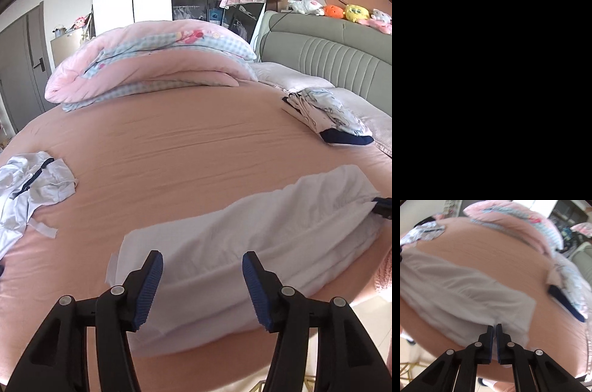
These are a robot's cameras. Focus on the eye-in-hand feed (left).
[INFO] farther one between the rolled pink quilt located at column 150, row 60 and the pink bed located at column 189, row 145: rolled pink quilt
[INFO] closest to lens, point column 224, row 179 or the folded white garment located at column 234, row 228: folded white garment located at column 234, row 228
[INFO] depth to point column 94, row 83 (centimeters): 55.6
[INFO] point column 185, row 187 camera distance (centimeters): 27.6
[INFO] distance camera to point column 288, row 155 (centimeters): 32.7
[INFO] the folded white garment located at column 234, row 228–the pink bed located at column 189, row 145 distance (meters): 0.222
